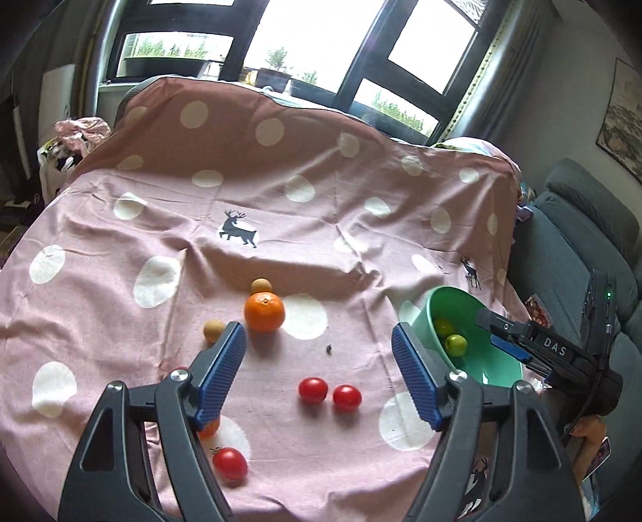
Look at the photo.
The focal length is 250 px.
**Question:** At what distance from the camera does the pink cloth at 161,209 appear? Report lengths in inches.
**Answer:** About 12.4 in.

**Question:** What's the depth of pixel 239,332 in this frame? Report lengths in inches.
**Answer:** About 4.3 in.

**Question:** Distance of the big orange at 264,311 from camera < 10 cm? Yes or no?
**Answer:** No.

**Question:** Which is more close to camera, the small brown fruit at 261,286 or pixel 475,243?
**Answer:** The small brown fruit at 261,286.

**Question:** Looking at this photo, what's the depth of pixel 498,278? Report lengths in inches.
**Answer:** About 24.3 in.

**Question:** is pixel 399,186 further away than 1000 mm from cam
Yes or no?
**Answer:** No.

